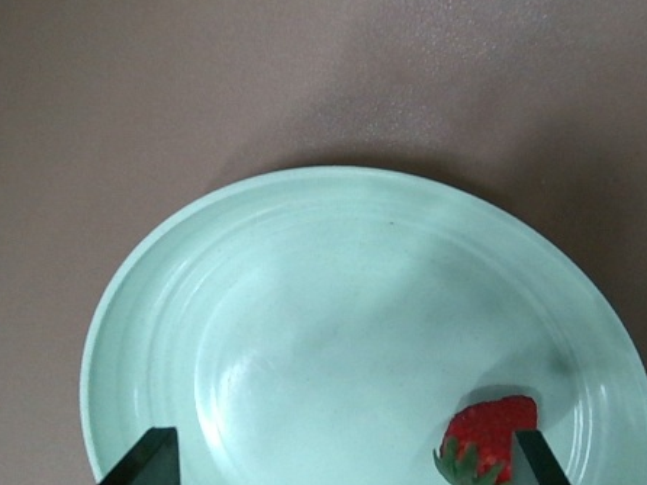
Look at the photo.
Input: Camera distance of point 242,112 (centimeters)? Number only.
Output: 19.6
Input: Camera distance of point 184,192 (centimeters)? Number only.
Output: 21.0
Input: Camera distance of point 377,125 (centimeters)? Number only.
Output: 18.5
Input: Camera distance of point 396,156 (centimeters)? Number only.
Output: 18.6
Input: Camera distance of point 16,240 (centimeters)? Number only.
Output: 23.4
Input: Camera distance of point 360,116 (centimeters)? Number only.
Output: 18.5
